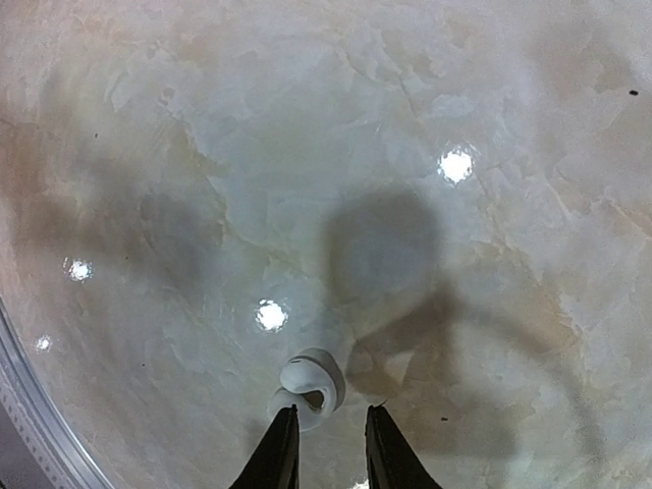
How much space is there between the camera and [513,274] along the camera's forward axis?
0.099m

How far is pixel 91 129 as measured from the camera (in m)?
0.141

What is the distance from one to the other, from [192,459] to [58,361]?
0.112 m

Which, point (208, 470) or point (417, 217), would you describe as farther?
point (208, 470)

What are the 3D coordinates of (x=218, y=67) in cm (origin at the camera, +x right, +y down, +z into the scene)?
(-4.3, -6.8, 11.9)

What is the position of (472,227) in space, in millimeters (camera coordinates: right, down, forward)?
(45, -5, 102)

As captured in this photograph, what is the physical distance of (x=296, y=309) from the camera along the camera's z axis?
4.70 inches

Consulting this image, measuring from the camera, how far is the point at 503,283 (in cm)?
10.1

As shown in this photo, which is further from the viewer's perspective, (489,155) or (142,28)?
(142,28)

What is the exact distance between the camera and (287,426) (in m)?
0.080

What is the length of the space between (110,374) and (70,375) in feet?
0.155

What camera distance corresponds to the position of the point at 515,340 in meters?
0.101

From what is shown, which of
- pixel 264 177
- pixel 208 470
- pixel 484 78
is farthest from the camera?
pixel 208 470

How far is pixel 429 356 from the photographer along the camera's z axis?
0.109 m

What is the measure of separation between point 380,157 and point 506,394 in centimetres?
9.2

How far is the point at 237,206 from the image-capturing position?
0.399ft

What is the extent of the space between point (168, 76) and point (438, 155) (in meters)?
0.114

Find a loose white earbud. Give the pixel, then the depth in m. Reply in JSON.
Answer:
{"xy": [309, 383], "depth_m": 0.110}
